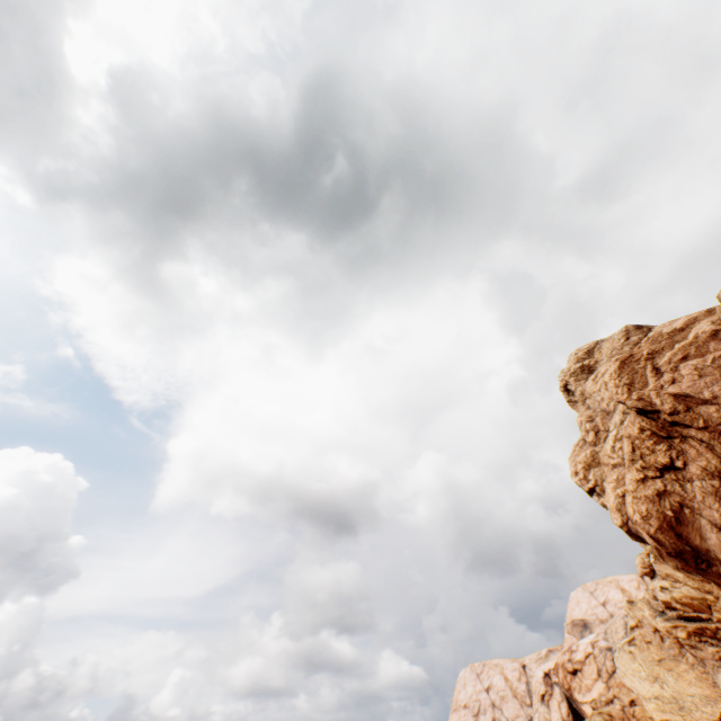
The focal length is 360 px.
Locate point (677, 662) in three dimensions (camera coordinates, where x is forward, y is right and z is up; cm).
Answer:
(5034, 4429, -4224)

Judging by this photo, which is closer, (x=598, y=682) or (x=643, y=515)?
(x=643, y=515)

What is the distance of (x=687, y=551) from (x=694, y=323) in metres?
11.1

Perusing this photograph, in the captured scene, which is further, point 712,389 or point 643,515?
point 643,515

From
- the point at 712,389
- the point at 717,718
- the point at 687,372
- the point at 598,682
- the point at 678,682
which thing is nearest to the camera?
the point at 712,389

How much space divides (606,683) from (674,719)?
2173 centimetres

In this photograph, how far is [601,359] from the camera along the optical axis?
31688 mm

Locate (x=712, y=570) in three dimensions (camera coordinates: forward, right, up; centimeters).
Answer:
(1639, 1601, -955)

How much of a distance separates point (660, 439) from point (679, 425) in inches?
51.6

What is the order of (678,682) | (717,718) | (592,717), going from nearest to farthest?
(717,718) < (678,682) < (592,717)

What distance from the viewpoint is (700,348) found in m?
17.5

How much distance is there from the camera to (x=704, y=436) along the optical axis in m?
16.5

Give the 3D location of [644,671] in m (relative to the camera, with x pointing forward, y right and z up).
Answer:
(54.25, 42.81, -46.88)

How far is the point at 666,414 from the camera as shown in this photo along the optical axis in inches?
698

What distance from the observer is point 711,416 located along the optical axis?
16016 millimetres

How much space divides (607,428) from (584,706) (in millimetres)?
80538

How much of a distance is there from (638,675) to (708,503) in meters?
63.3

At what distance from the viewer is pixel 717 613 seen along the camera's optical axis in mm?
43188

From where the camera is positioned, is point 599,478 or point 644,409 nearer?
point 644,409

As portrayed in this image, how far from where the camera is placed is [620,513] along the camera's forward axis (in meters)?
19.9

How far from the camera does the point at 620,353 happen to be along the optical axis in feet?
99.4

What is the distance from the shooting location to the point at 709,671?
4591 centimetres

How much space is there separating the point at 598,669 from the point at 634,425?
270 feet
